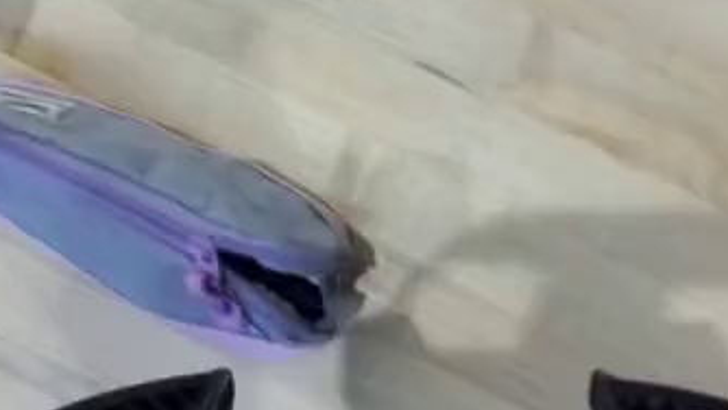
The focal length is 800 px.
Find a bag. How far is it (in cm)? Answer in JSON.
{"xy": [166, 214], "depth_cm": 32.8}
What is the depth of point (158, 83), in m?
0.419
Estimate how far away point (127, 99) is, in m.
0.421
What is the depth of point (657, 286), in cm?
40.2
